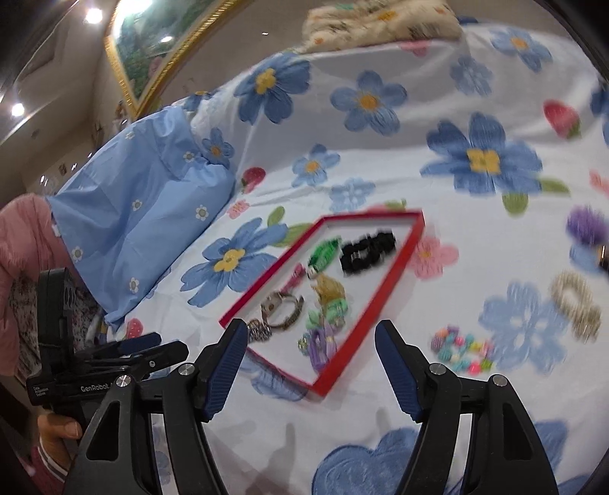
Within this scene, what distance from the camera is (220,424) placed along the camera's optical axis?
0.195 meters

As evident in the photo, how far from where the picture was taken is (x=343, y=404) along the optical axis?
0.179m

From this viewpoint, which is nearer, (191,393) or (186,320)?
(191,393)

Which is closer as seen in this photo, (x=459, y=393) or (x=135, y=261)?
(x=459, y=393)

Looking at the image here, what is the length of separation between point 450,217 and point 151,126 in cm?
109.2

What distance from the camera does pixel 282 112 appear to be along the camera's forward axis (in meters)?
0.545

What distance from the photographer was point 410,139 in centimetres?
45.3

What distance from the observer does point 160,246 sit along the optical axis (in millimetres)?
604

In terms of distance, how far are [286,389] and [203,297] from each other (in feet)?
0.981

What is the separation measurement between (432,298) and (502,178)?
310mm

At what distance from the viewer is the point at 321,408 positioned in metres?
0.184

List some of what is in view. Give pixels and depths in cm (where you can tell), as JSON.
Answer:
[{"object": "flowered bedsheet", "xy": [380, 171], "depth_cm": 47.9}, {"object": "colourful beaded bracelet", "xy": [462, 348]}]

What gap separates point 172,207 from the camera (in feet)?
2.146

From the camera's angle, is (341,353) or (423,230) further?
(423,230)

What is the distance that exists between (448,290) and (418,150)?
37.5 cm

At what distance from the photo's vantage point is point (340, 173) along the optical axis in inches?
21.17

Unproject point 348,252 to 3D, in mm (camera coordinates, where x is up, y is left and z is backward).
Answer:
(13, -56, -334)

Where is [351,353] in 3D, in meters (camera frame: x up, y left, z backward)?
(-0.089, -0.041, -0.213)
